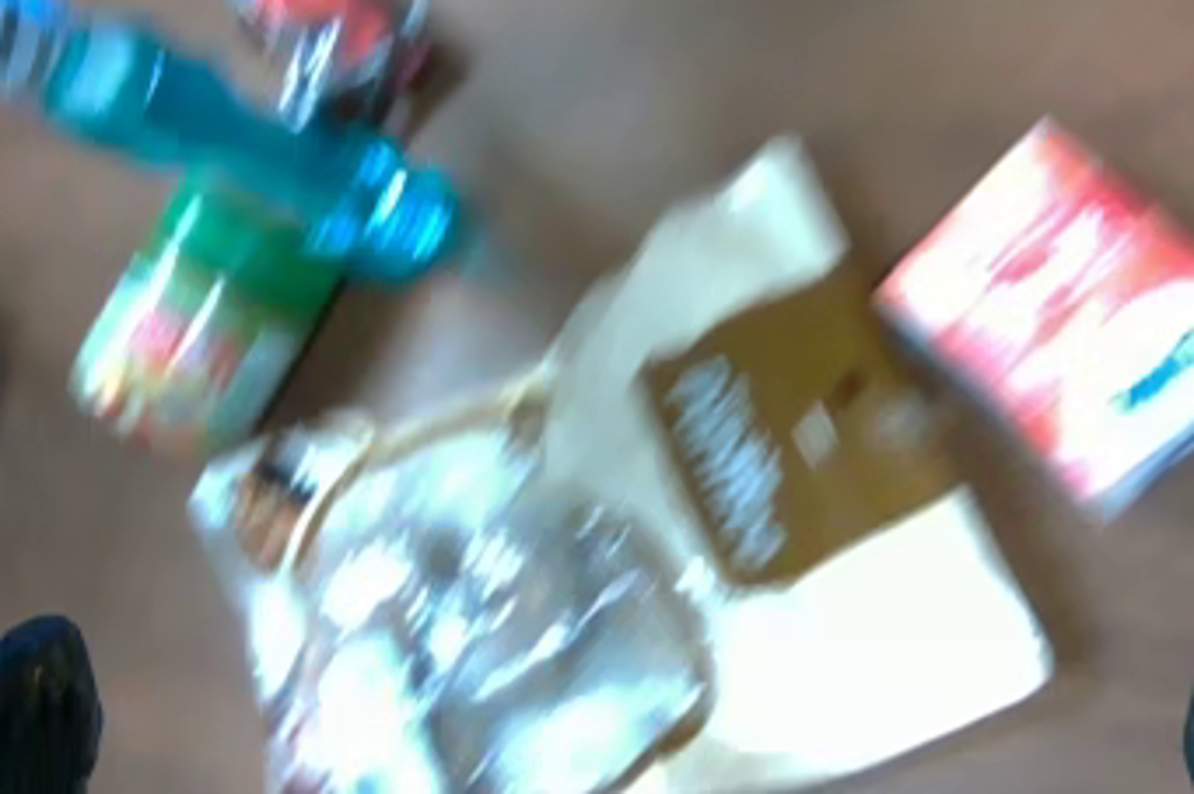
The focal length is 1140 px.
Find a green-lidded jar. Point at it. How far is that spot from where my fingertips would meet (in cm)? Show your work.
Where the fingertips would meet: pixel (641, 676), depth ≈ 9.5 cm
Green-lidded jar: pixel (222, 295), depth ≈ 38.0 cm
Forward = object depth − fingertip depth = 38.0 − 9.5 = 28.5 cm
Right of the fingertips ≈ -14.1 cm
Down from the fingertips ≈ -2.3 cm
Straight-line distance = √(forward² + right² + down²) = √(28.5² + (-14.1)² + (-2.3)²) = 31.9 cm
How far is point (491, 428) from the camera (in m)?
0.35
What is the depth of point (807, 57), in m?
0.35
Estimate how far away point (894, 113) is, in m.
0.32
